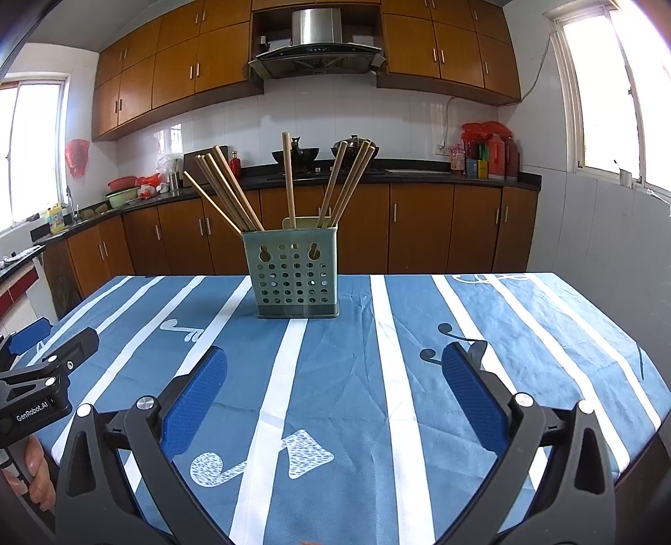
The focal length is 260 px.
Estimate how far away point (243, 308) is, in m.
0.414
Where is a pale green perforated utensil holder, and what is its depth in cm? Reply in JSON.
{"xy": [292, 263], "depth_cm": 35.0}
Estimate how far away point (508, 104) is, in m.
1.431
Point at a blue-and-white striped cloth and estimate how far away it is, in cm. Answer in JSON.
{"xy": [329, 436], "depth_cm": 20.4}
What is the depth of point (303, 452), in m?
0.188
